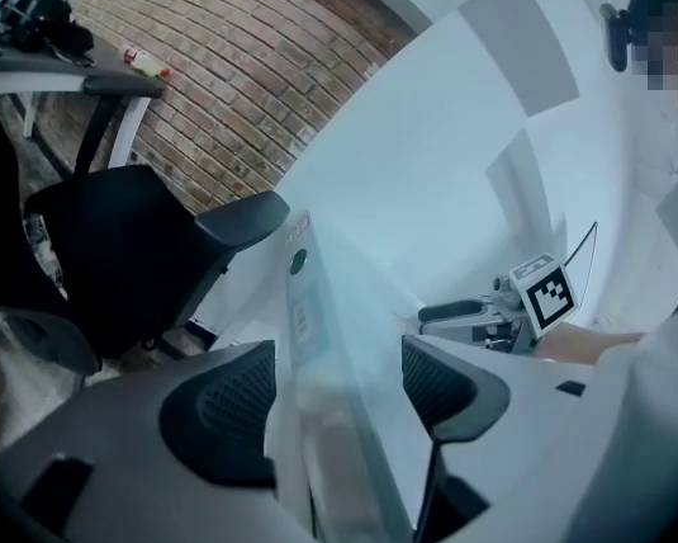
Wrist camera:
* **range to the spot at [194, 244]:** 23.6 cm
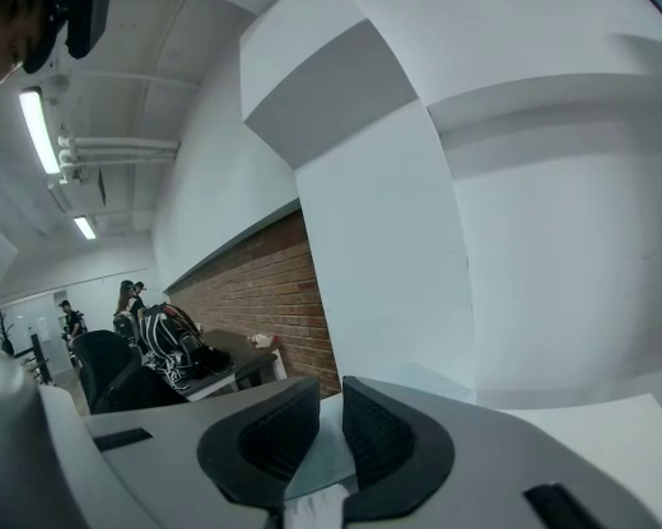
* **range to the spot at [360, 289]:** 49.7 cm
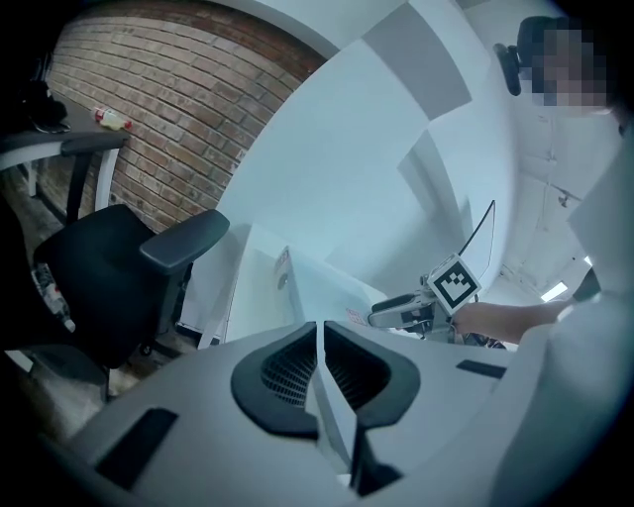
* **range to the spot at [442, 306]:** 18.0 cm
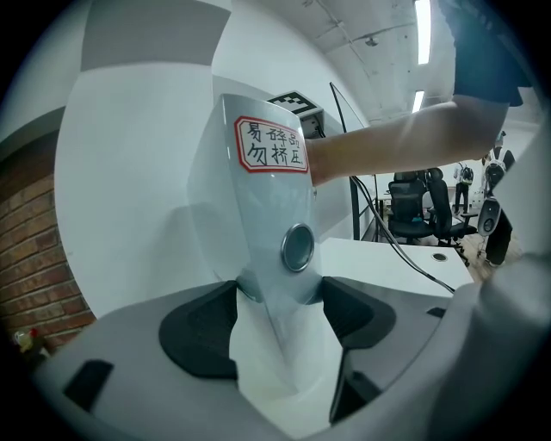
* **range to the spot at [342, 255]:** 49.2 cm
